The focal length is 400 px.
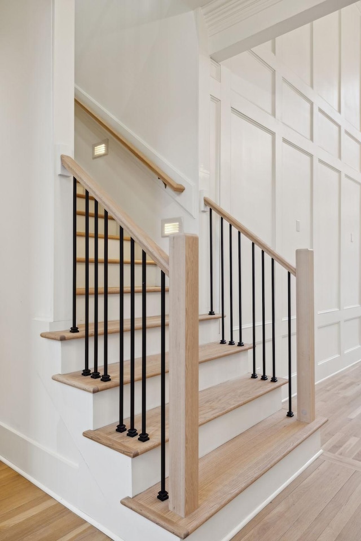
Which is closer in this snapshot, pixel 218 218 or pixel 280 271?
pixel 218 218

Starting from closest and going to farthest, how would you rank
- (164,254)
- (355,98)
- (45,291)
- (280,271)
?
1. (164,254)
2. (45,291)
3. (280,271)
4. (355,98)

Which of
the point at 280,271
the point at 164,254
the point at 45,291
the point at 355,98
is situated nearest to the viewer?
the point at 164,254

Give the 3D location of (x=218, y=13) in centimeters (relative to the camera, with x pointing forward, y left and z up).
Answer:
(262, -25, 168)

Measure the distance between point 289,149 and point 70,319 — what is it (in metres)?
2.57

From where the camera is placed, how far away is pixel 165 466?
1.64 m

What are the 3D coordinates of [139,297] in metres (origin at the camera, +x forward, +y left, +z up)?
(2.46, 0.25, -0.17)

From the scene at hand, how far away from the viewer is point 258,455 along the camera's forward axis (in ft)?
6.25

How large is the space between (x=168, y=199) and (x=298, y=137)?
5.32 feet

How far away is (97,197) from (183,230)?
3.73 ft

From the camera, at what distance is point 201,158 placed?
2693 millimetres

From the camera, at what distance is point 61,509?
5.87 feet

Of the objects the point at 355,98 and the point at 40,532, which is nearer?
the point at 40,532

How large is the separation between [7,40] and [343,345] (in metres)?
4.18

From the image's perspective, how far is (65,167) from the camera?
76.6 inches

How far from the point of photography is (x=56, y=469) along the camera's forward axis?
1.89 meters

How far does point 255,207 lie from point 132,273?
1.83 meters

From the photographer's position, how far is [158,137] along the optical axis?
2.92m

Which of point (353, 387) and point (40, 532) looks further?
point (353, 387)

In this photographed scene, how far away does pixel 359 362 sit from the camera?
16.3ft

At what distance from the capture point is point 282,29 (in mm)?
2486

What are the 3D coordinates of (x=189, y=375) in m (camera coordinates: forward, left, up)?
(1.41, -0.03, -0.37)

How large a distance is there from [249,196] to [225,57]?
3.25 ft
